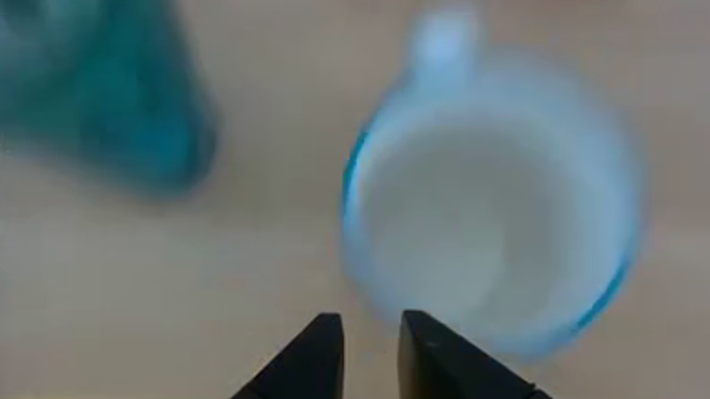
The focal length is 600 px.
How far back from the lens is the surface at column 354, row 387 in mm?

~266 mm

What's the distance to the surface at column 78, row 256 from the camera position in mm?

~271 mm

Find the depth of the surface at column 78, row 85. In mm, please.

~139 mm

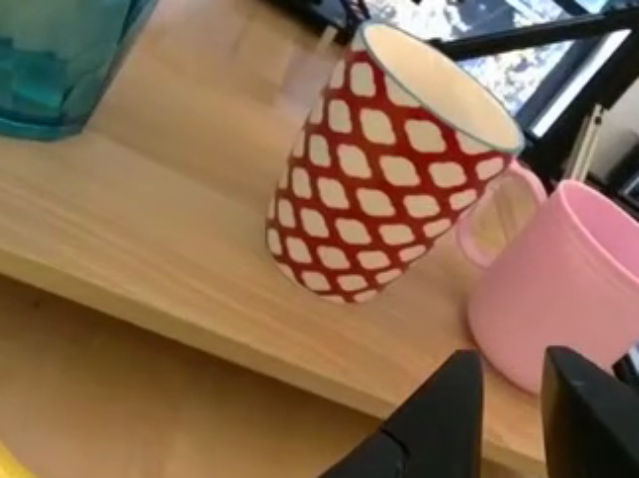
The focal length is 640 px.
How far back from the lens is the surface at column 109, row 224 in mm?

~267 mm

What's the distance to the surface at column 161, row 279 from the camera position in mm?

~260 mm

Find the depth of the surface at column 428, row 164. In mm, please.

~240 mm

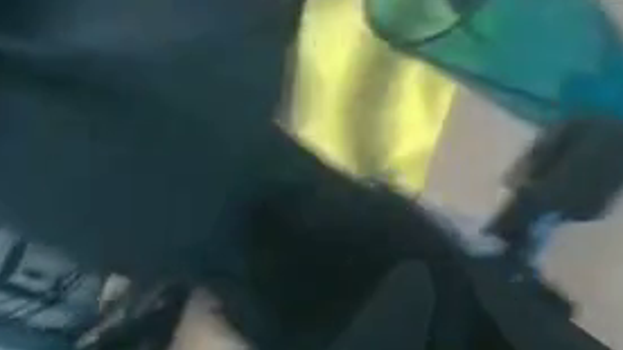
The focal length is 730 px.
How far back from the lens is the surface at column 619, row 136 in mm?

~207 mm

What's the distance to the surface at column 430, row 242 from the camera position in mm?

~162 mm

Find the depth of the surface at column 100, row 16. In mm, please.

~146 mm

